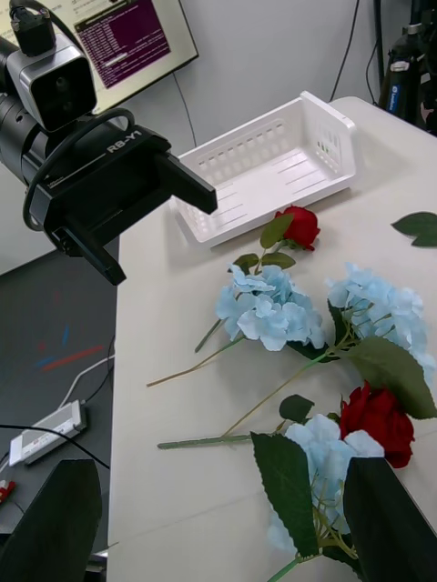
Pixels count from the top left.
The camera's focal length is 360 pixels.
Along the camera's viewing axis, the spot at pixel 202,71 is 7 ft out.
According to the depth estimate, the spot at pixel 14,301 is 8 ft from the camera.
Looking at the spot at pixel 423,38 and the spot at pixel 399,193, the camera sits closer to the spot at pixel 399,193.
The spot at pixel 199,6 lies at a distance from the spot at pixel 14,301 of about 7 ft.
